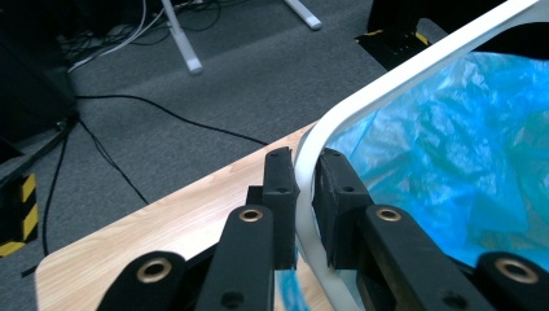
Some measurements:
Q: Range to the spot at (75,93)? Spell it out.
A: One hundred forty-seven centimetres.
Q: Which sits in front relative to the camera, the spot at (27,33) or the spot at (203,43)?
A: The spot at (27,33).
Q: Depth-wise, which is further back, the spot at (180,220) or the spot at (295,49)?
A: The spot at (295,49).
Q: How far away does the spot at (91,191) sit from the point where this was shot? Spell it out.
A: One hundred seventeen centimetres.
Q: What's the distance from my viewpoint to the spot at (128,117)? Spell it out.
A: One hundred thirty-seven centimetres.
